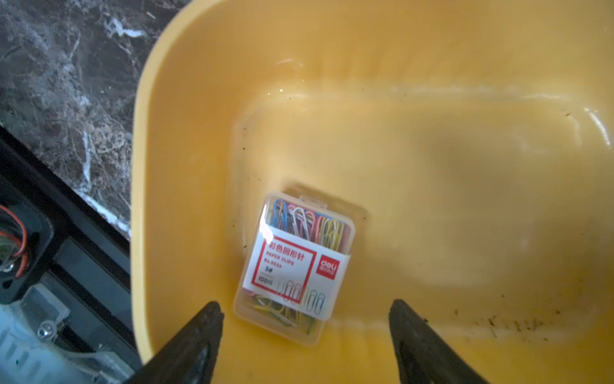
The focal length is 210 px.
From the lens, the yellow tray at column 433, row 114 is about thirteen centimetres away.
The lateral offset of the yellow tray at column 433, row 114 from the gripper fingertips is eight centimetres right.
